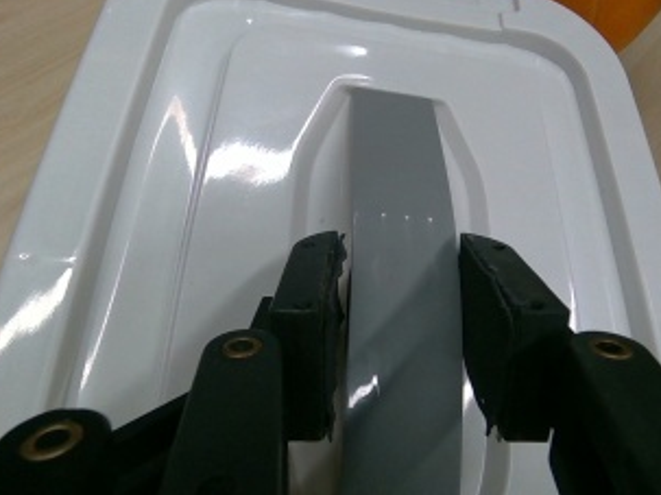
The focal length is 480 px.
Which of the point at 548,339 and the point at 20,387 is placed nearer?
the point at 548,339

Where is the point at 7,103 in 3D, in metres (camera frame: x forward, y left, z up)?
(0.272, 0.178, 0.080)

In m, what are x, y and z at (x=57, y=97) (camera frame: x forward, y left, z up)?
(0.279, 0.155, 0.086)

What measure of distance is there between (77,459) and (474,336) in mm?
68

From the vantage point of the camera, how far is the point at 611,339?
0.070m

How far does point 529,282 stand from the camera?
0.272 feet

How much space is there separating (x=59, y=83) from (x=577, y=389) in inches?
12.25

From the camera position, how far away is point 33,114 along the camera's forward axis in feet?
0.893

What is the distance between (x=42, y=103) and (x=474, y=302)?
279mm

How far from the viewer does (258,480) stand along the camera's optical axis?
4.9 centimetres

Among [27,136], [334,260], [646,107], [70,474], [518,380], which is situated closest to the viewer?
[70,474]

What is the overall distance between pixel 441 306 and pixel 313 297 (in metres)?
0.036

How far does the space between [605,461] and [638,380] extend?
0.013 meters

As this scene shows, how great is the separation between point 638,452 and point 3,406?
0.376 feet

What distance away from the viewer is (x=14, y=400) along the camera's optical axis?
0.341 ft

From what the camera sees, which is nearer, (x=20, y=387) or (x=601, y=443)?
(x=601, y=443)

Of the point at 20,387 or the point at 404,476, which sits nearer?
the point at 404,476

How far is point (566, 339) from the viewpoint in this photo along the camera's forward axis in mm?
72

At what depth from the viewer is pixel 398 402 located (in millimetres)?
91

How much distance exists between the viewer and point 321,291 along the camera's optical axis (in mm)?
84

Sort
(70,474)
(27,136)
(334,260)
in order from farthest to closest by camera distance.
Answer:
(27,136) → (334,260) → (70,474)

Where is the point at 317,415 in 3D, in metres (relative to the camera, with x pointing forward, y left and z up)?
(0.081, 0.002, -0.029)

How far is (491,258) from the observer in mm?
93
